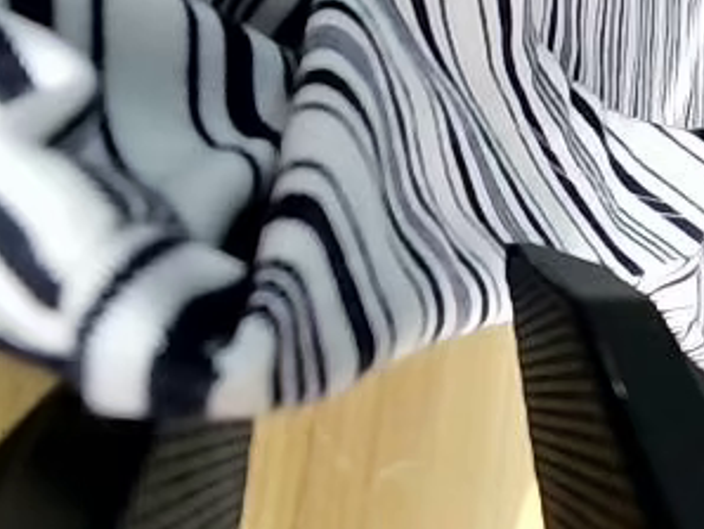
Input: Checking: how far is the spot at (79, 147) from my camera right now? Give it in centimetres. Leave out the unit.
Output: 8.5
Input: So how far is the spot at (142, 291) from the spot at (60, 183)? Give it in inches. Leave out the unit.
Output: 0.7
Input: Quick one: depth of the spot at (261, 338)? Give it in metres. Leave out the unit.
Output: 0.084
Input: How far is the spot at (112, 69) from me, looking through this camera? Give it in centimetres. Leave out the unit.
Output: 9.0
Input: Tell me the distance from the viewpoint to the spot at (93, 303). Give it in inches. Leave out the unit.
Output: 2.9
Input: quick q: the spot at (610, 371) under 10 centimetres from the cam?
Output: Yes.
